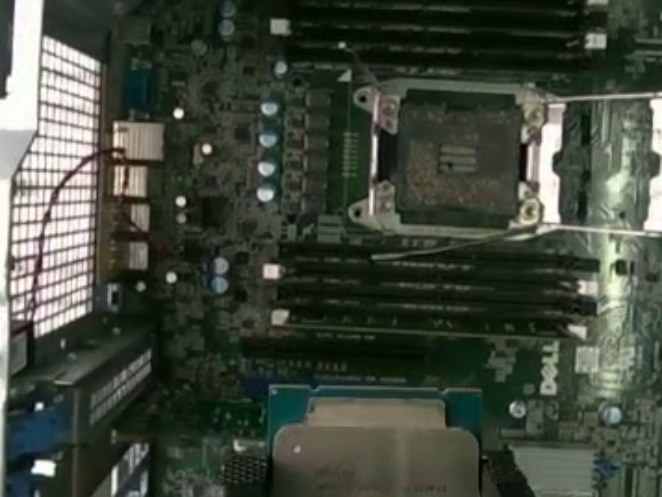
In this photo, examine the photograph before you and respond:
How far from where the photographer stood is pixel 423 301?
36.1 cm

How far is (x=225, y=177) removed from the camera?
0.36 m

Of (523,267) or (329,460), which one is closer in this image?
(329,460)

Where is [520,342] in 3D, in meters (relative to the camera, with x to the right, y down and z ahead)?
(0.092, 0.045, 0.363)

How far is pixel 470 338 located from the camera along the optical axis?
36.3 centimetres

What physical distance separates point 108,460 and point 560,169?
0.783 feet

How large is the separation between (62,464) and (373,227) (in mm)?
173

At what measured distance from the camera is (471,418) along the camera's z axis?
6.59 inches

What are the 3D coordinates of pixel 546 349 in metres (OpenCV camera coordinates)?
(0.105, 0.049, 0.363)

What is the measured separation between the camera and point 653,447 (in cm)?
36.6

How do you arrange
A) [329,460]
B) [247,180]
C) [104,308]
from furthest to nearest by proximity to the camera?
[247,180] > [104,308] > [329,460]

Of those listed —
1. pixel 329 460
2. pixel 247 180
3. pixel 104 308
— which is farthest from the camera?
pixel 247 180

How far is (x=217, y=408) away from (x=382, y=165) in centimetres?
13.5

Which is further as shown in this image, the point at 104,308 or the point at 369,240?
the point at 369,240

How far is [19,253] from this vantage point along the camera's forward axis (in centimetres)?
24.1

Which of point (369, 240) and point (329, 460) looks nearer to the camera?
point (329, 460)

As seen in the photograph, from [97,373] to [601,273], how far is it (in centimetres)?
23.5

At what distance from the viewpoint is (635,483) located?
0.37 m

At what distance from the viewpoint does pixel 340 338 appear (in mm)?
364

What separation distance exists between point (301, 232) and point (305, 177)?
2.7cm

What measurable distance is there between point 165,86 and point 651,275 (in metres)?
0.25

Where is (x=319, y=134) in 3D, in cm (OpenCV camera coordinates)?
(-0.5, -5.5, 35.2)

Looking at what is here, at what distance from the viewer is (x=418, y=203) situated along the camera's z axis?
355 mm
